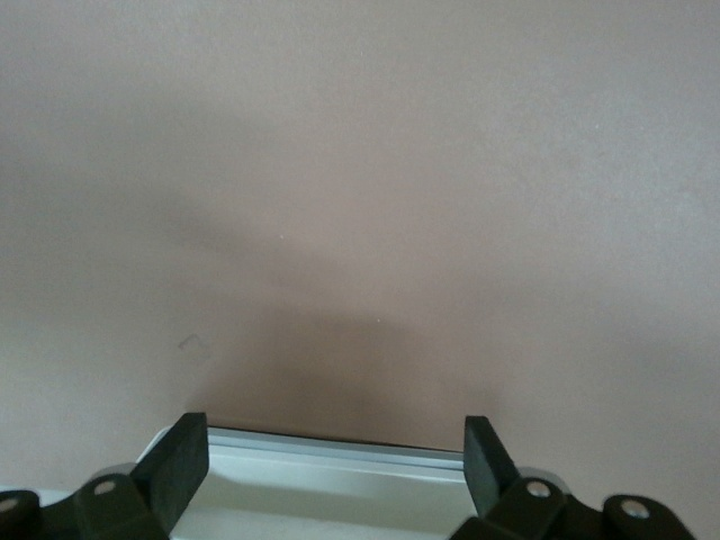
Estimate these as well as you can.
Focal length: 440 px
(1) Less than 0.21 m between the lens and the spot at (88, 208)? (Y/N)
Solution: N
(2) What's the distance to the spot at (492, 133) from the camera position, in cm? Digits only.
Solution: 29.3
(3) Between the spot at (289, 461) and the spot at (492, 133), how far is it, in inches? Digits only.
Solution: 11.5
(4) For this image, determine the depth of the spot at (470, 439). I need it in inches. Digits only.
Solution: 5.6
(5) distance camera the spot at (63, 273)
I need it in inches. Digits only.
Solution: 13.5
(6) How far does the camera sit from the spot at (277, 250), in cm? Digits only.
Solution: 32.6
